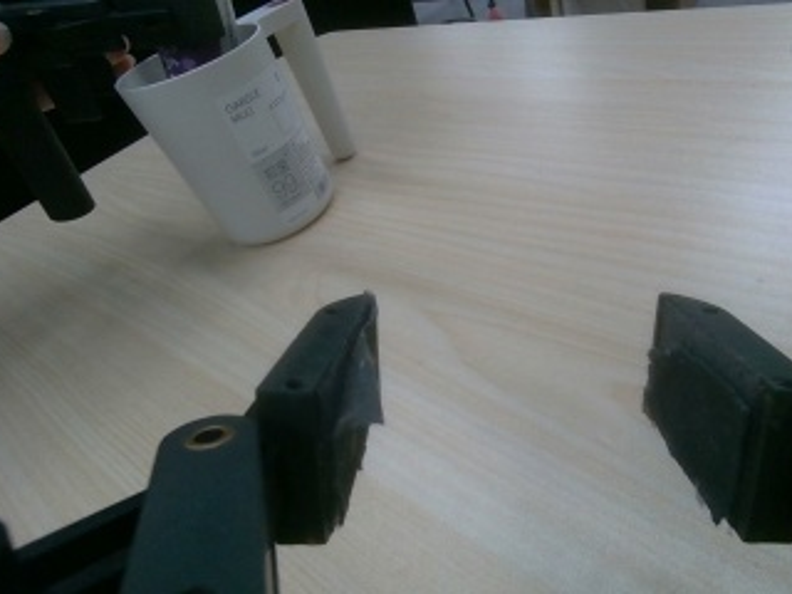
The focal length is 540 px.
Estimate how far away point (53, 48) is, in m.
0.223
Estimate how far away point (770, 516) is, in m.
0.073
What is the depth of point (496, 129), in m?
0.336
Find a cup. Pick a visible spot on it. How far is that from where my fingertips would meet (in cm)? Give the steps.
Where the fingertips would meet: at (509, 328), depth ≈ 11.2 cm
Cup: at (219, 115), depth ≈ 24.8 cm
Ahead = object depth - fingertip depth = 24.8 - 11.2 = 13.6 cm
Right of the fingertips ≈ -12.4 cm
Down from the fingertips ≈ -9.1 cm
Straight-line distance = √(ahead² + right² + down²) = √(13.6² + (-12.4)² + (-9.1)²) = 20.5 cm
